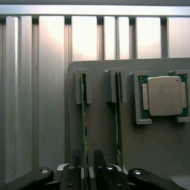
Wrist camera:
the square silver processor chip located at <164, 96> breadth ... 39 mm.
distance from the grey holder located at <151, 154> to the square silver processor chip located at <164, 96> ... 70 mm.
